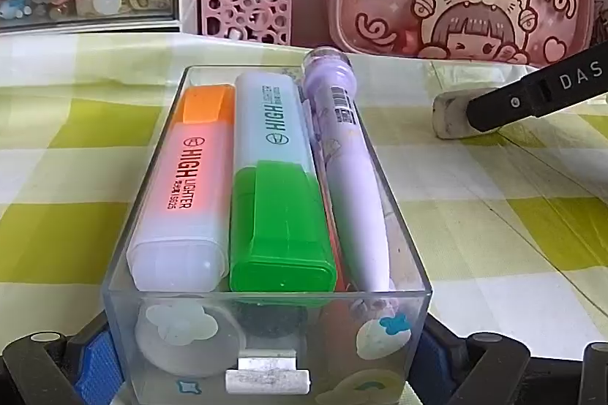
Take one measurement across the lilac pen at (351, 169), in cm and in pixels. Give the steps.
Actual size ≈ 1.3 cm
Opposite edges: (326, 175), (373, 165)
Apparent size = √((373 - 326)² + (175 - 165)²) = 48 px
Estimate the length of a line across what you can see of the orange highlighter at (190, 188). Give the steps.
Actual size ≈ 2.1 cm
Opposite edges: (148, 186), (230, 190)
Apparent size = √((230 - 148)² + (190 - 186)²) = 82 px
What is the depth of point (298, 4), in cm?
44.4
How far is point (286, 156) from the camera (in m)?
0.146
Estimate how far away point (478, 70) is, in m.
0.352
